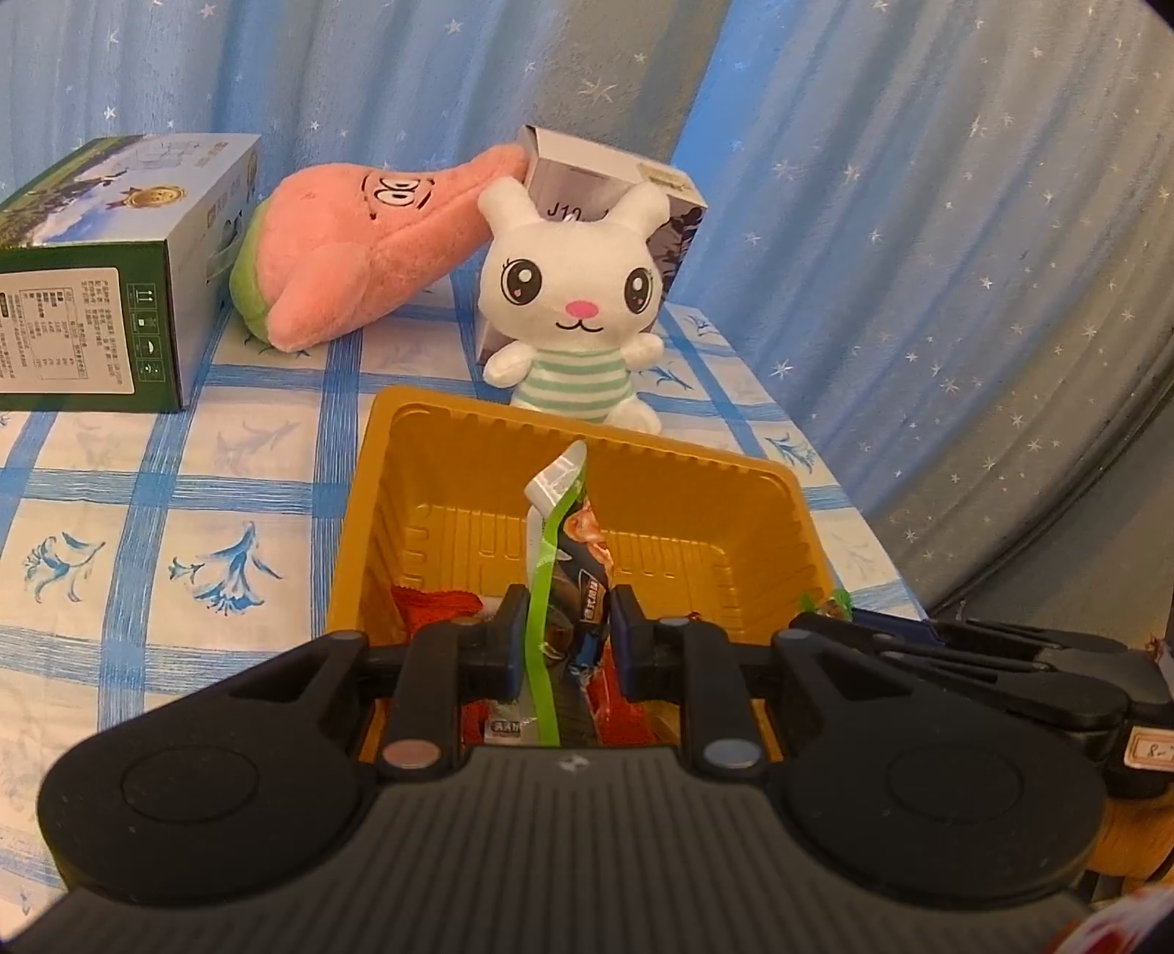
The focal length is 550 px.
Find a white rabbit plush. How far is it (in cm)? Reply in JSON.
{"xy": [572, 293], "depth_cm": 32.3}
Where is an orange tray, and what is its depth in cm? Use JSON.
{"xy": [706, 531], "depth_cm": 36.7}
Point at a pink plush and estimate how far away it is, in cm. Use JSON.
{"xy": [344, 243], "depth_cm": 32.7}
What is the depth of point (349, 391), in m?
0.369
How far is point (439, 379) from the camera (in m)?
0.412
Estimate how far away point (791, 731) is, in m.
0.077
